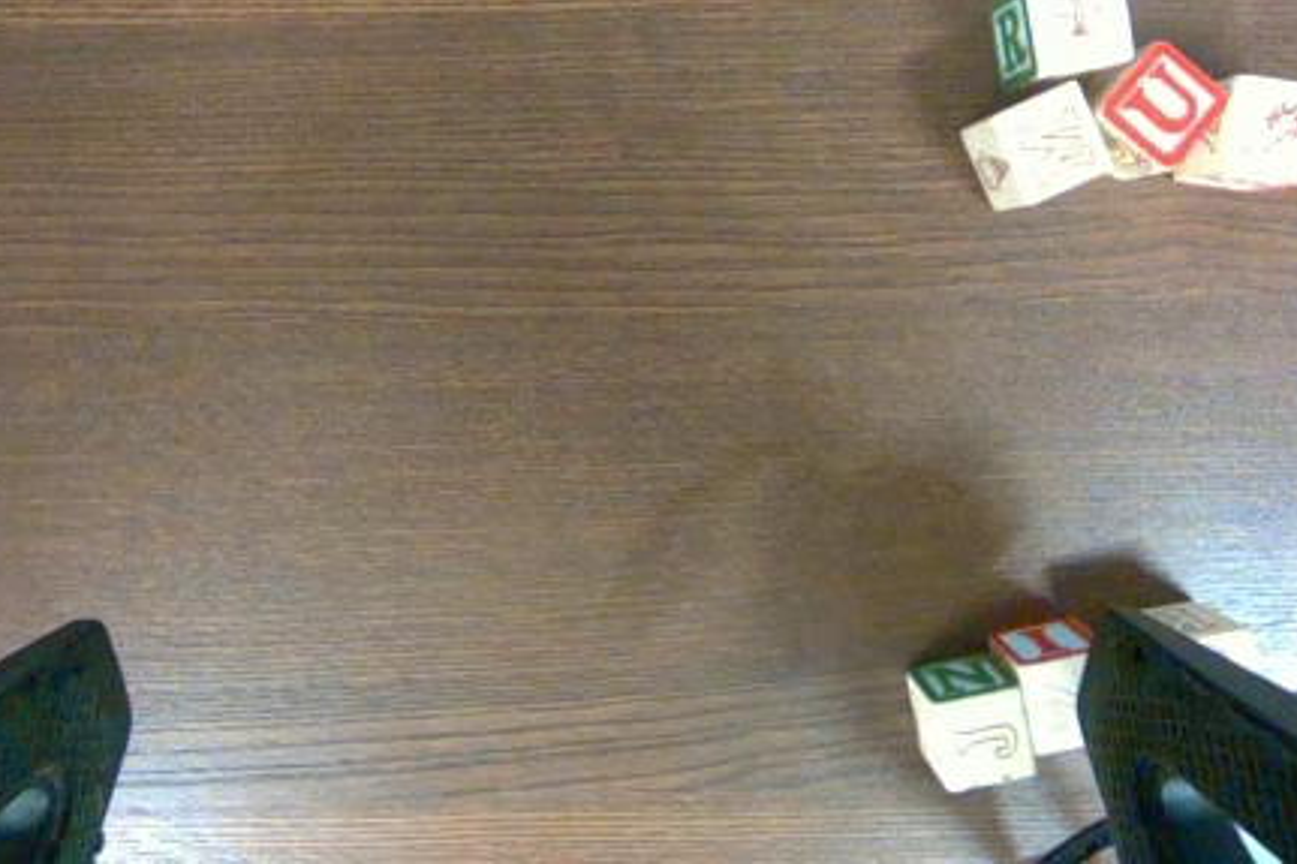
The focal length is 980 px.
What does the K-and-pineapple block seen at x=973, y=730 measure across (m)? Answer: 0.033m
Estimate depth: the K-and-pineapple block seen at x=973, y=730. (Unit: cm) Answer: 31.1cm
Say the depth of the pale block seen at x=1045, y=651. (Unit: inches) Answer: 12.7in
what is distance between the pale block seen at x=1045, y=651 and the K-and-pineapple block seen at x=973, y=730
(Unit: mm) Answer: 37mm
